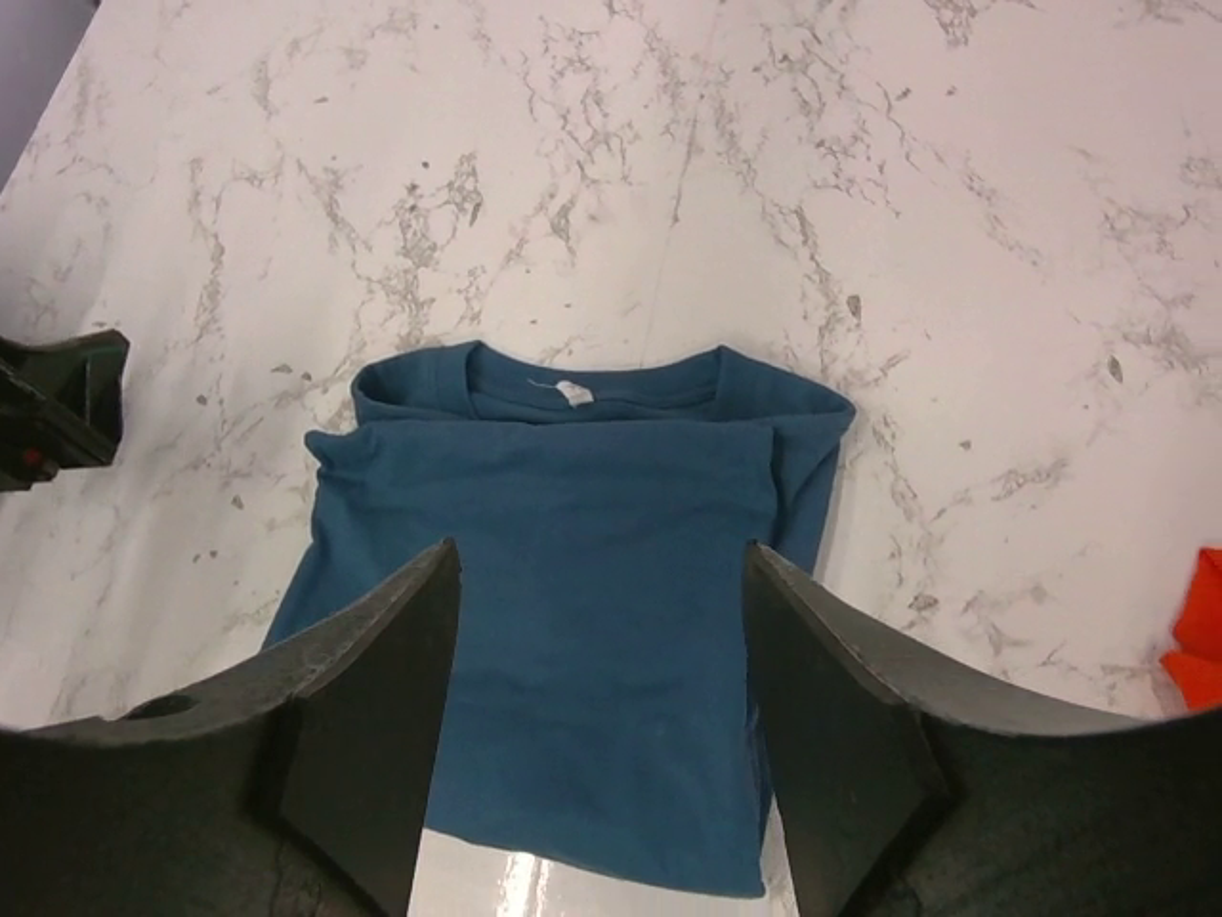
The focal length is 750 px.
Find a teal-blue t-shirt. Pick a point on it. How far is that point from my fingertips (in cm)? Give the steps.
Where the fingertips would meet: at (597, 564), depth ≈ 14.9 cm
Teal-blue t-shirt: at (573, 478), depth ≈ 38.9 cm
Ahead = object depth - fingertip depth = 38.9 - 14.9 = 24.0 cm
Right of the fingertips ≈ -1.6 cm
Down from the fingertips ≈ -1.1 cm
Straight-line distance = sqrt(ahead^2 + right^2 + down^2) = sqrt(24.0^2 + (-1.6)^2 + (-1.1)^2) = 24.1 cm
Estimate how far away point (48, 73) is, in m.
0.689
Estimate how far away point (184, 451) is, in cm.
48.5
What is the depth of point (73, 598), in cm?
46.8
